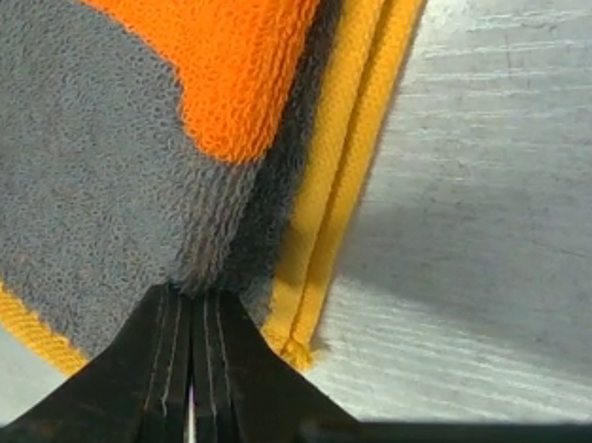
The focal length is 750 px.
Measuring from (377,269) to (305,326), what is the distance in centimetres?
2.3

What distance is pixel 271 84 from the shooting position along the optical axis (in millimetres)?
120

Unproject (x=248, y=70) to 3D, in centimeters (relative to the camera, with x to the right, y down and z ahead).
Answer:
(-0.8, -2.4, 11.9)

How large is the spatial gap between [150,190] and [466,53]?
6.3 cm

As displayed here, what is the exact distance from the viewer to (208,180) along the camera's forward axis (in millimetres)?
133

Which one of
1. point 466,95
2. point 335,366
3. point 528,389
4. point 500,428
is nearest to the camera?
point 500,428

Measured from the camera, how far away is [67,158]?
154mm

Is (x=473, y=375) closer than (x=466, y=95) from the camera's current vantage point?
No

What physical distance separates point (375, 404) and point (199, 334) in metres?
0.06

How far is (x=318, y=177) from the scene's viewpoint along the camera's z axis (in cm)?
13.5

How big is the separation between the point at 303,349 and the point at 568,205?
0.224ft

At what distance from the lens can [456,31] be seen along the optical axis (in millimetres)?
115

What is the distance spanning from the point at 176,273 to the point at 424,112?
56mm

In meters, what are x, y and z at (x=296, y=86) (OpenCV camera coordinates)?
(0.000, -0.023, 0.128)

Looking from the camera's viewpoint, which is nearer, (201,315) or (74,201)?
(201,315)

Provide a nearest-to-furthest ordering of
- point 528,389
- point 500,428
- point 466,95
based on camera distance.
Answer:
point 500,428
point 466,95
point 528,389

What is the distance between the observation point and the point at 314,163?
0.13 metres

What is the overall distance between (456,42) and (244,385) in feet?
0.20

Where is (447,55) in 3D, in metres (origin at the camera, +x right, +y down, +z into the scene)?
(0.023, -0.026, 0.118)

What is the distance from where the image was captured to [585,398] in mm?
140

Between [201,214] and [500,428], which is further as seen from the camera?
[201,214]

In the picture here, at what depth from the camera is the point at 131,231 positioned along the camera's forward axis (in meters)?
0.15

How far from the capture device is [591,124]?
0.11 m
